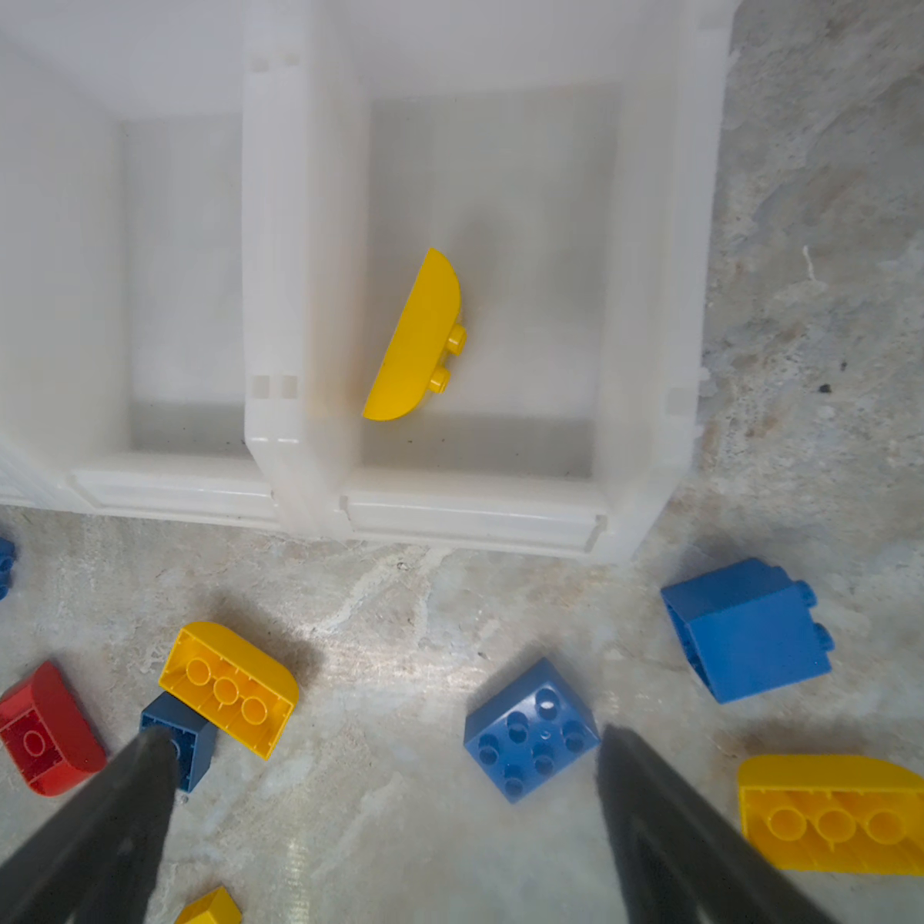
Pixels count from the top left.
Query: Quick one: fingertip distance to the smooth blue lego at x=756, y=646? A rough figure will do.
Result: approx. 158 millimetres
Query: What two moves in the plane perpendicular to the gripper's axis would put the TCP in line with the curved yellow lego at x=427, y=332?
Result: right 9 millimetres, then up 42 millimetres
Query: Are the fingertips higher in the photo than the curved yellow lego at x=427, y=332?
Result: no
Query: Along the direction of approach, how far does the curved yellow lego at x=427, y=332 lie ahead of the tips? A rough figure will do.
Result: approx. 130 millimetres
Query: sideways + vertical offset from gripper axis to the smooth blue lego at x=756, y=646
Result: right 128 millimetres, then down 50 millimetres
